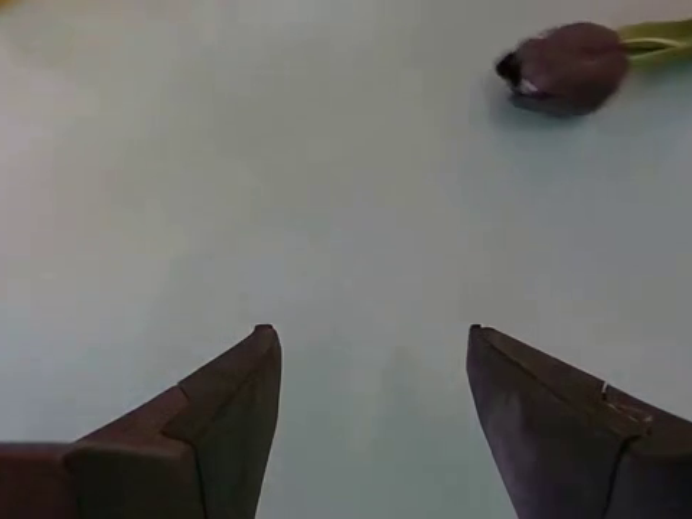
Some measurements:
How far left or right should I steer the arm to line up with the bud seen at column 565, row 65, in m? 0.076 metres right
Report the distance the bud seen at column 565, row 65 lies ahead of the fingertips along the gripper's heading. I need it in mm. about 92 millimetres
